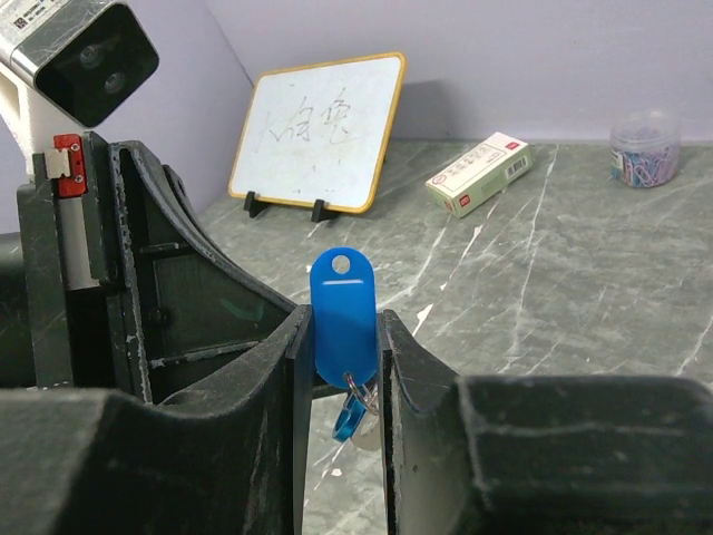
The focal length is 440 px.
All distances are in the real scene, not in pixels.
Measured point to point, the spot at column 518, row 130 and the spot at column 241, row 246 are 421 mm apart.
The range from the camera to the spot at column 607, row 290 is 371 mm.
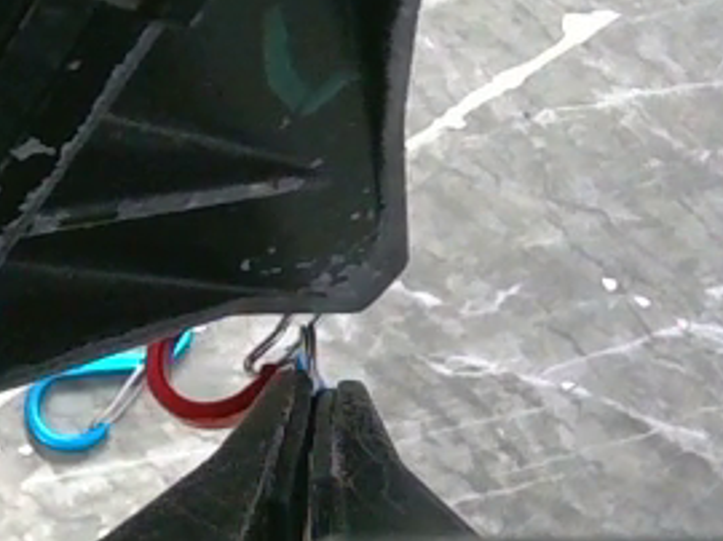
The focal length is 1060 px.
Measured point to point, the spot at column 609, row 344 and the spot at column 569, row 306 are 16 mm apart.
The range from the camera to the spot at column 563, row 151 is 325 mm.
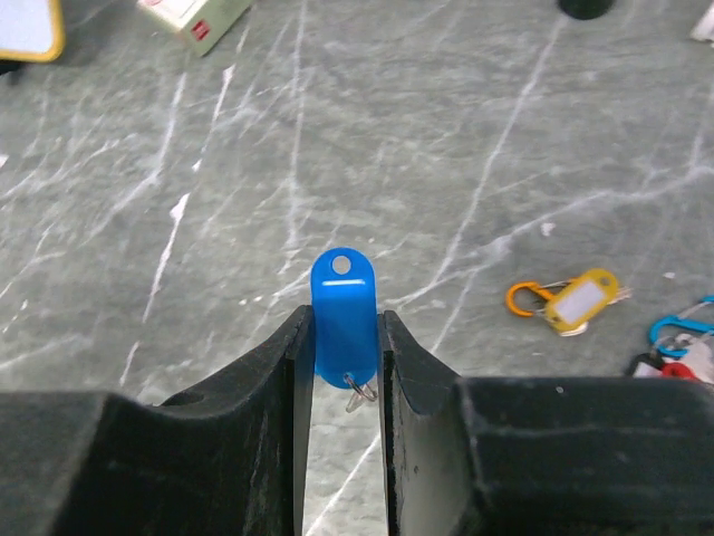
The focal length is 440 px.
Measured point to point, the spot at column 677, row 346 and the spot at column 215, row 230 are 306 mm apart.
The range from the camera to the spot at column 604, row 252 is 276 mm.
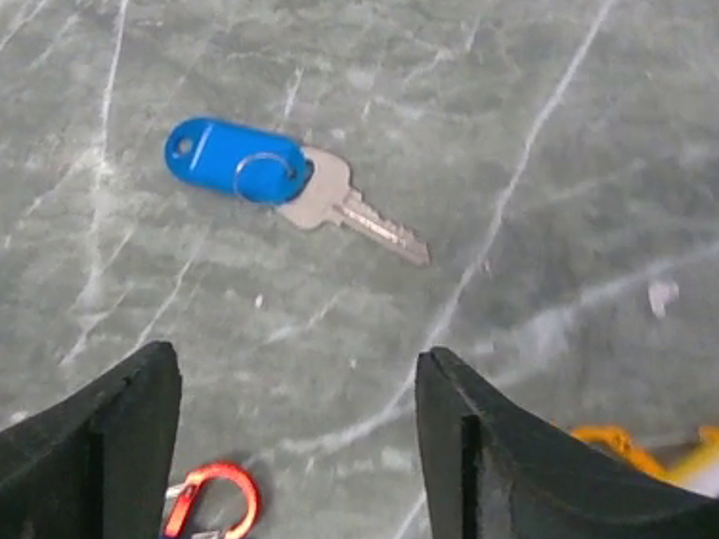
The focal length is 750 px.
Measured point to point, the spot at column 693, row 262 and the spot at column 704, row 465 are 55 mm apart.
The range from the camera to the spot at column 163, row 272 is 236 mm.
